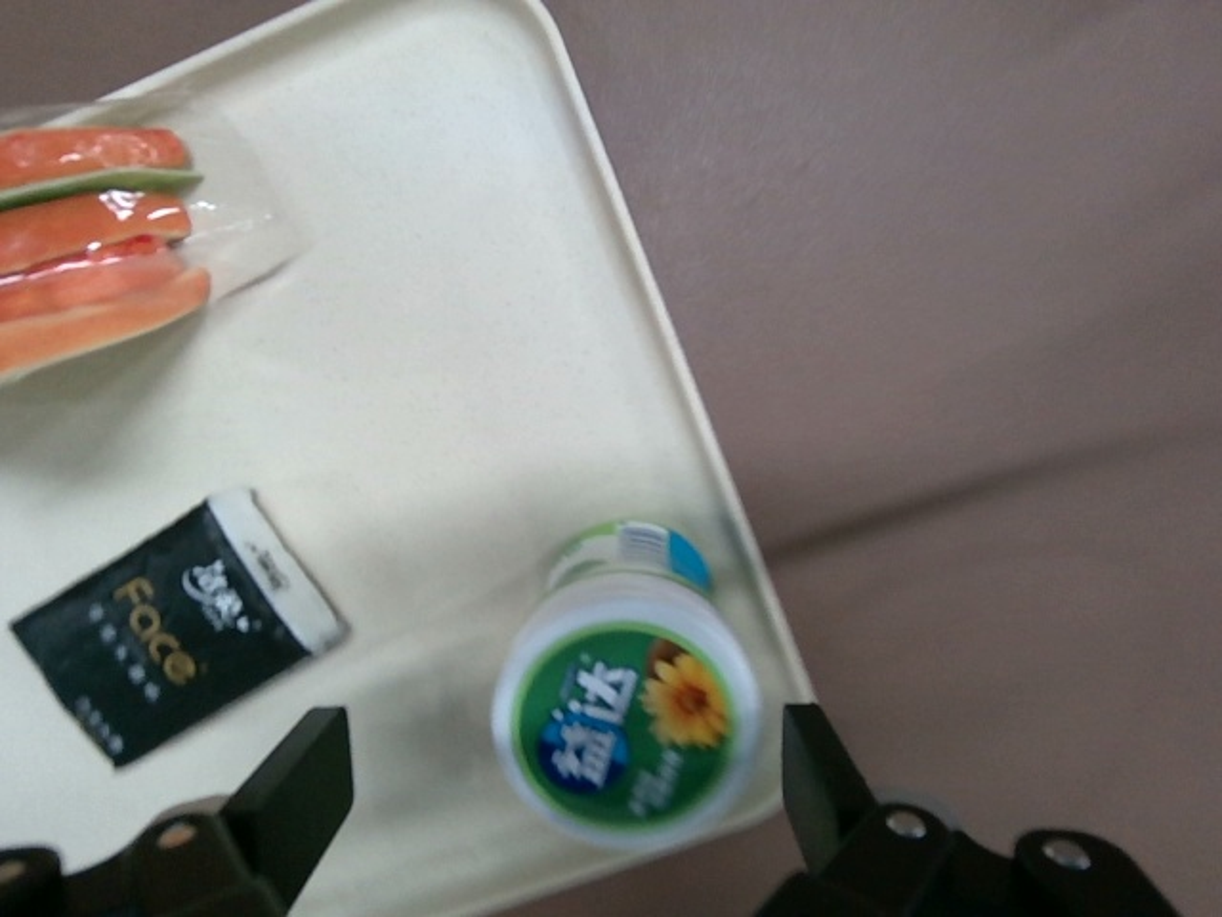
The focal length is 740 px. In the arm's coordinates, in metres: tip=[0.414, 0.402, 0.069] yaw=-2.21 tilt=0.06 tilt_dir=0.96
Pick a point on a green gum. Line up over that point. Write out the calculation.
Green gum: at (629, 713)
Where the gripper would land: (574, 709)
Error right in the picture ≈ 0.011 m
Error up in the picture ≈ 0.000 m
Picture right, in the arm's axes = (cos(yaw), sin(yaw)) = (cos(-2.21), sin(-2.21)) = (-0.597, -0.803)
Picture up, in the arm's axes = (-sin(yaw), cos(yaw)) = (0.803, -0.597)
Move = error right · picture right + error up · picture up = 0.011 · (-0.597, -0.803) + 0.000 · (0.803, -0.597) = (-0.007, -0.009) m
New position = tip + move = (0.414, 0.402) + (-0.007, -0.009) = (0.407, 0.393) m
Distance to move = √((-0.007)² + (-0.009)²) = 0.011 m
Already lined up (within 0.02 m)? 0.011 < 0.02, so yes
